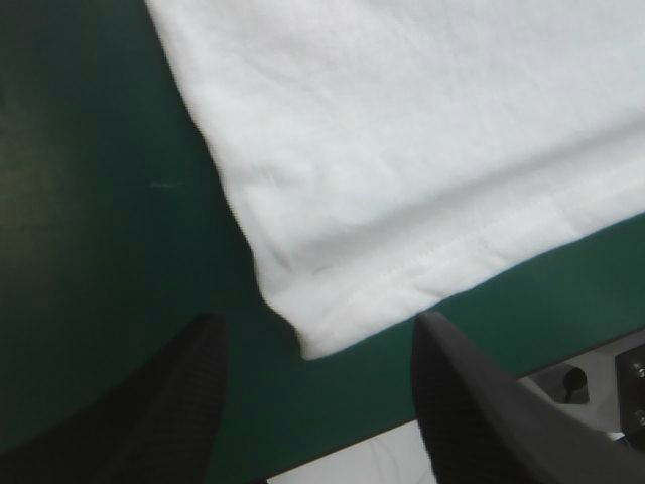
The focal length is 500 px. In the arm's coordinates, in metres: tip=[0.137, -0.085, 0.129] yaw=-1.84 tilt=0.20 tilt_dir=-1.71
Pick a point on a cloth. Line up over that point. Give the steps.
Cloth: at (406, 148)
Going straight down, the gripper lands at: (291, 261)
Error right in the picture ≈ 0.040 m
Error up in the picture ≈ 0.035 m
Picture right, in the arm's axes = (cos(yaw), sin(yaw)) = (cos(-1.84), sin(-1.84)) = (-0.266, -0.964)
Picture up, in the arm's axes = (-sin(yaw), cos(yaw)) = (0.964, -0.266)
Move = error right · picture right + error up · picture up = 0.040 · (-0.266, -0.964) + 0.035 · (0.964, -0.266) = (0.023, -0.048) m
Target = tip + move = (0.137, -0.085) + (0.023, -0.048) = (0.160, -0.133) m
Distance to move = √(0.023² + (-0.048)²) = 0.053 m
Lined up already (within 0.02 m)? 0.053 ≥ 0.02, so no
